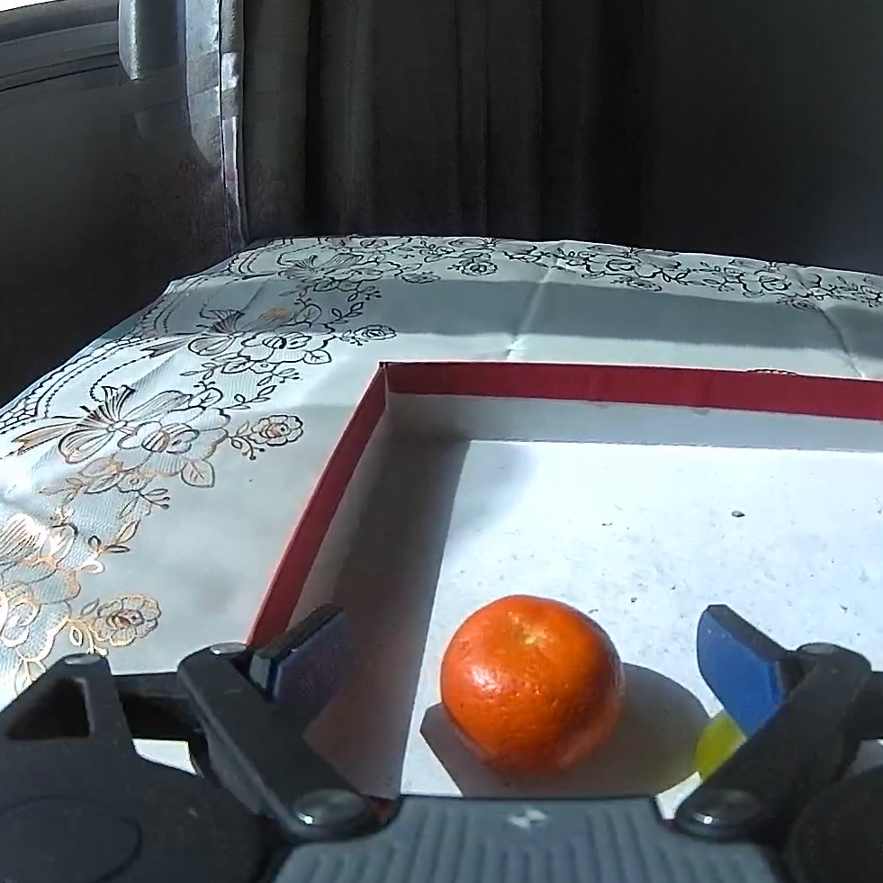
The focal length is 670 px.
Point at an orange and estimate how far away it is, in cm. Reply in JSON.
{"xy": [532, 679], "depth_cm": 14.2}
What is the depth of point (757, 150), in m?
1.08
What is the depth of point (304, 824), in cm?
5.7
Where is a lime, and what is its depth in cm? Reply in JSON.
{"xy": [722, 728], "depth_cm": 13.0}
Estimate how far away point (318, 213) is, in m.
0.63
